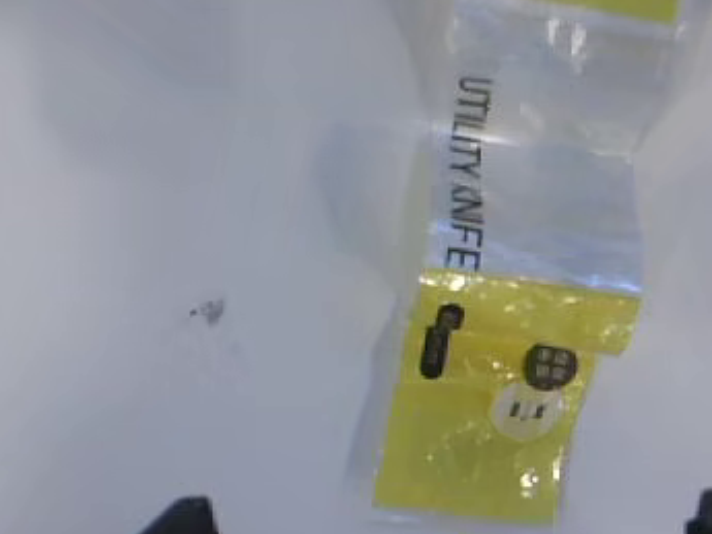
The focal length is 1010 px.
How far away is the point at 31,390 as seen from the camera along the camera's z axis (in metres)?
0.210

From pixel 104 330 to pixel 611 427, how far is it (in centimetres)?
10.4

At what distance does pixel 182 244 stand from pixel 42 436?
5.2 cm

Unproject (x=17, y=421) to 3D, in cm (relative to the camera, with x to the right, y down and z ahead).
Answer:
(-6.8, 3.1, 21.2)

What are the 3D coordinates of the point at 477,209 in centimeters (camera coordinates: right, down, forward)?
(2.2, -1.0, 17.8)

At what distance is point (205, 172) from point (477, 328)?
0.193 ft

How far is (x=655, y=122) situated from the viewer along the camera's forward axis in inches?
7.33

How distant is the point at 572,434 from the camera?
207mm

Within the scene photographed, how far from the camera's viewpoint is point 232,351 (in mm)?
205

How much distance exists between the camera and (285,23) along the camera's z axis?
184 millimetres

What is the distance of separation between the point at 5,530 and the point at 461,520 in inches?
3.78

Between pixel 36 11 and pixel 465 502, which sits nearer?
pixel 36 11

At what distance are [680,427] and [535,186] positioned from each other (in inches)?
2.50

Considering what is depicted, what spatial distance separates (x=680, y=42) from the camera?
0.542ft

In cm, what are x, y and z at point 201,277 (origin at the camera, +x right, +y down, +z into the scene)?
(-3.0, 0.2, 20.0)

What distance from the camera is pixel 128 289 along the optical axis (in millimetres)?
202

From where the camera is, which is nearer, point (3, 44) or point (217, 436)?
point (3, 44)

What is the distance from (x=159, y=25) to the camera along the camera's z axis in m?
0.186

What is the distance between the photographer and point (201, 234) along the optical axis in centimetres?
19.7

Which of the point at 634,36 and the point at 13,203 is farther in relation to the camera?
the point at 13,203

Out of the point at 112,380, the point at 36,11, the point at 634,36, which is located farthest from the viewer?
the point at 112,380

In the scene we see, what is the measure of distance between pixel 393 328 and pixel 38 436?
7.6cm

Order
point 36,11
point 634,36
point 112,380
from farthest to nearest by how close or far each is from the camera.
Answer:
point 112,380
point 36,11
point 634,36
